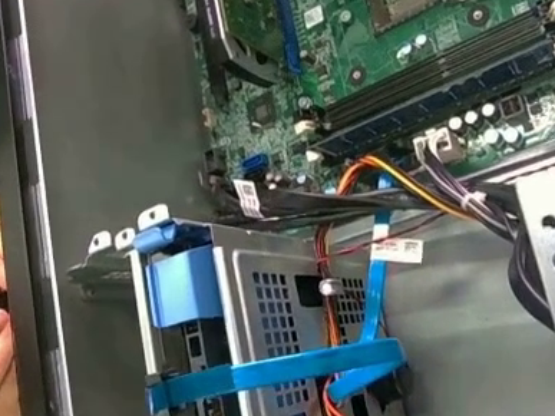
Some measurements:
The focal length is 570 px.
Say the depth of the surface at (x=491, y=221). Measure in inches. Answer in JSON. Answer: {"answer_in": 9.2}
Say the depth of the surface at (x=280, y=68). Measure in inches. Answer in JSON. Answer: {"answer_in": 14.5}
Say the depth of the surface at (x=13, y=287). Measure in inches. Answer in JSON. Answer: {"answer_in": 10.1}
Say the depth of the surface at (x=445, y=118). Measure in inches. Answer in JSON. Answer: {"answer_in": 12.2}
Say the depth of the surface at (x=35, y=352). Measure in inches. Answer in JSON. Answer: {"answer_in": 9.6}
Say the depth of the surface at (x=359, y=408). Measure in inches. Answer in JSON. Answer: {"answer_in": 10.9}
